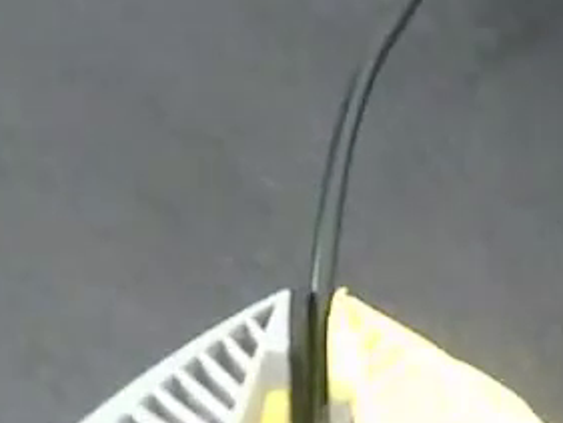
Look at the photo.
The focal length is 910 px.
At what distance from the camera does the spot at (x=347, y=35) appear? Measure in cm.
21 centimeters

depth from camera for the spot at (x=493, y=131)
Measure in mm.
205 millimeters

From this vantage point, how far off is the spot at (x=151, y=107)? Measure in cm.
23 centimeters

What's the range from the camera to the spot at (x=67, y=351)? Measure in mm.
243 millimeters

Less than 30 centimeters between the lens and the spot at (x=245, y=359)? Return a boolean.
true

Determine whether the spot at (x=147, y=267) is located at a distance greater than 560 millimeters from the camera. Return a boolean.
false

